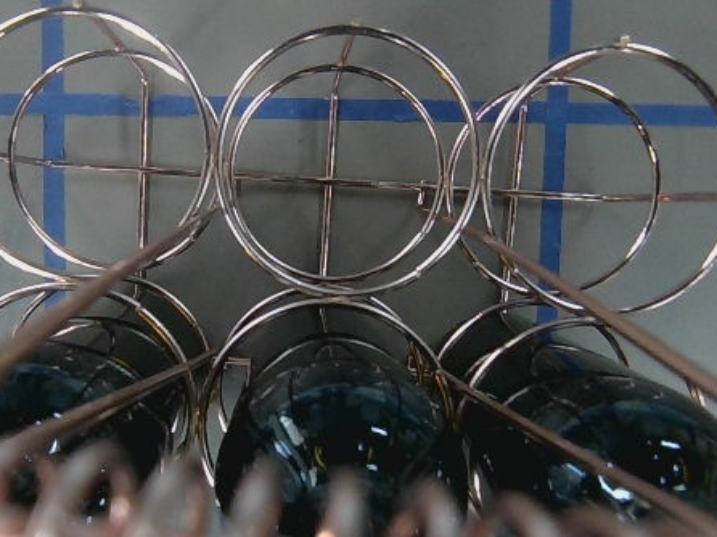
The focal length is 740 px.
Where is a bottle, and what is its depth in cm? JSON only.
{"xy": [333, 407], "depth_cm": 19.2}
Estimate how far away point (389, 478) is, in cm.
17.9
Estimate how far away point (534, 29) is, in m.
0.345
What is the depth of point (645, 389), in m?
0.204
